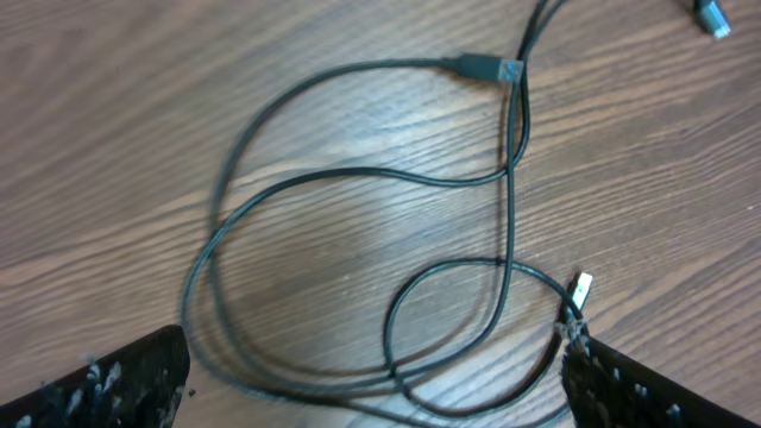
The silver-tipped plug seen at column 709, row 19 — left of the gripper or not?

no

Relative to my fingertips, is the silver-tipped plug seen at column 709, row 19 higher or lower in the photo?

The silver-tipped plug seen at column 709, row 19 is higher in the photo.

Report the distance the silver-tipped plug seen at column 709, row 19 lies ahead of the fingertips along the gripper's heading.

Around 219 millimeters to go.

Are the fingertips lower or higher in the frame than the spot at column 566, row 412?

The fingertips are higher in the frame.

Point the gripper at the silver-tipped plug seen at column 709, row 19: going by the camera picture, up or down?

The answer is up.

